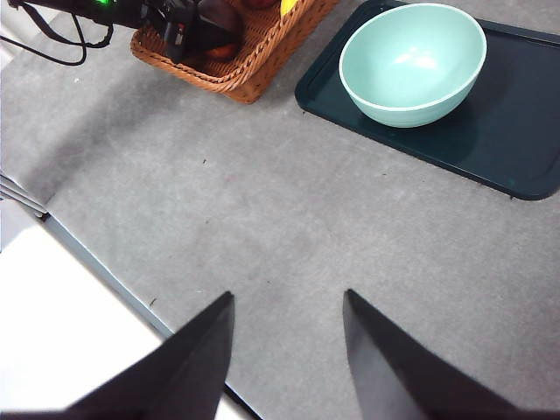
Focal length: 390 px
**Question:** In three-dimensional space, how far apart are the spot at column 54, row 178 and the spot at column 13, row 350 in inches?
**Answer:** About 8.3 in

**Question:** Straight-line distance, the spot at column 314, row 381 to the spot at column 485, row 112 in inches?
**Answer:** About 10.7 in

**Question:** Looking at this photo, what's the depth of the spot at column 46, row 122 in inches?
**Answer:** About 22.3 in

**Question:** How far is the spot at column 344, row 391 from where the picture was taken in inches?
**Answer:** About 11.6 in

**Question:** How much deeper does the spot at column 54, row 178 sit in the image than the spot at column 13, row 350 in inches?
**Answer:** About 4.0 in

